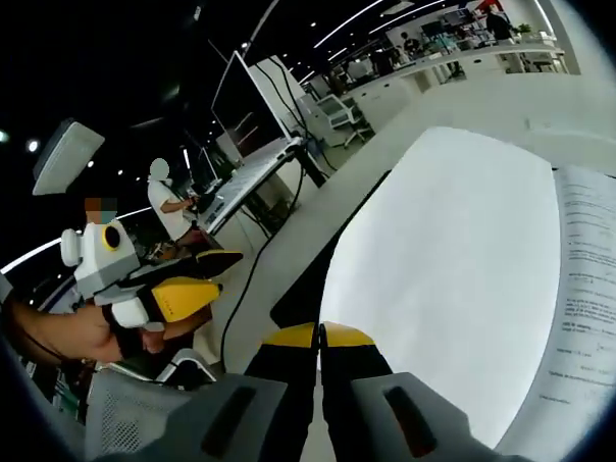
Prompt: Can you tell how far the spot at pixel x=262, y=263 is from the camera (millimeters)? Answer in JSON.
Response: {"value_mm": 407}

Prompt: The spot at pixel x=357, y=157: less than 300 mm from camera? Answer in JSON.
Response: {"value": false}

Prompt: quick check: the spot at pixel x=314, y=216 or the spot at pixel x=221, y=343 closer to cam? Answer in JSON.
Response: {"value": "spot at pixel x=221, y=343"}

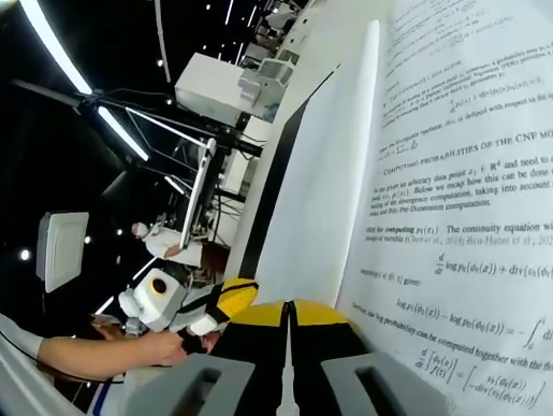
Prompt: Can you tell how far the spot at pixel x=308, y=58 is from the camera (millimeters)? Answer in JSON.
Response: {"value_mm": 491}

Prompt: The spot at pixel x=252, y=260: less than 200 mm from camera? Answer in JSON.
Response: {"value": false}

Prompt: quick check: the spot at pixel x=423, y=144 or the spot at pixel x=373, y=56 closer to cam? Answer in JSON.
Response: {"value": "spot at pixel x=423, y=144"}

